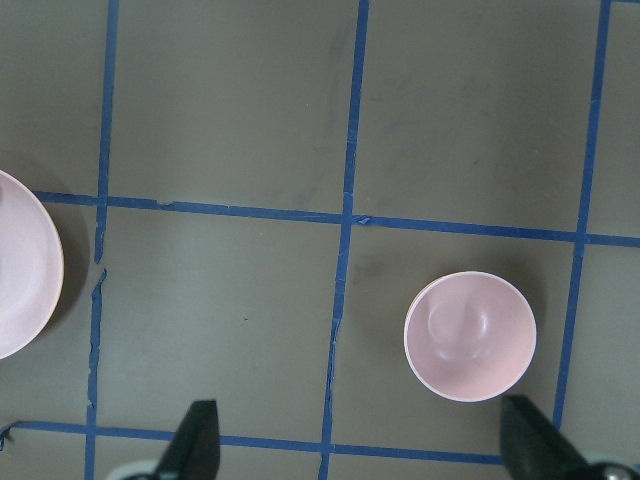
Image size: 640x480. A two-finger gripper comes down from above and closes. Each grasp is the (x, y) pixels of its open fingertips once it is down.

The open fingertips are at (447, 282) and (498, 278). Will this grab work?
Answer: No

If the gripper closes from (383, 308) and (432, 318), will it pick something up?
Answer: Yes

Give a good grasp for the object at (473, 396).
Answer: [[450, 351], [463, 408]]

